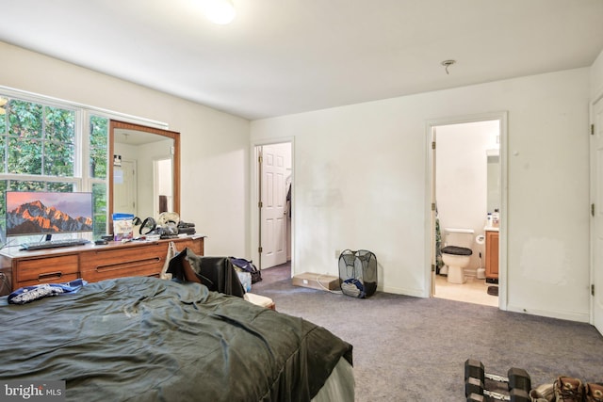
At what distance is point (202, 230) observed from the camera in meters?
4.29

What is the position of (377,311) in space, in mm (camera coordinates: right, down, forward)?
(807, 1174, 3326)

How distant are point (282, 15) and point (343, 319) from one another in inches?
106

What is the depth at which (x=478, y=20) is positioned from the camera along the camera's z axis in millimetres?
2238

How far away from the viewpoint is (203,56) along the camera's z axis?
2.81m

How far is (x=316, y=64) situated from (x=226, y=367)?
9.03 ft

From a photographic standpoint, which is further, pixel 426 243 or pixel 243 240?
pixel 243 240

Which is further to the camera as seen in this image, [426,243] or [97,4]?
[426,243]

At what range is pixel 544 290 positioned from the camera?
318cm

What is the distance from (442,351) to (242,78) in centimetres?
316

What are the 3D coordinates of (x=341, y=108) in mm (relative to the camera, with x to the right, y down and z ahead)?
(555, -1279, 4328)

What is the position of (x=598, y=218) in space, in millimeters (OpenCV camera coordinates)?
(2678, 161, 2814)

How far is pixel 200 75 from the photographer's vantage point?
3258mm

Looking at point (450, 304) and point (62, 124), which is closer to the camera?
point (62, 124)

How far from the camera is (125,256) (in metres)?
2.82

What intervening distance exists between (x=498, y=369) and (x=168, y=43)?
352 centimetres

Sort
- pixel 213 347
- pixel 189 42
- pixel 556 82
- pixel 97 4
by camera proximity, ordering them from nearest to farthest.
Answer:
pixel 213 347, pixel 97 4, pixel 189 42, pixel 556 82

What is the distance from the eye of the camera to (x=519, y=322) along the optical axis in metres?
3.00

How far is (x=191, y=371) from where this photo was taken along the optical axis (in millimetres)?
952

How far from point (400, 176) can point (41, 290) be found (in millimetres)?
3548

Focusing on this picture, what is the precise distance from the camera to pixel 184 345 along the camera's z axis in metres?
1.10

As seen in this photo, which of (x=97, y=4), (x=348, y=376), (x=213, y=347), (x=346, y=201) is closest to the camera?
(x=213, y=347)

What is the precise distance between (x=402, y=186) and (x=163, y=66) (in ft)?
9.73
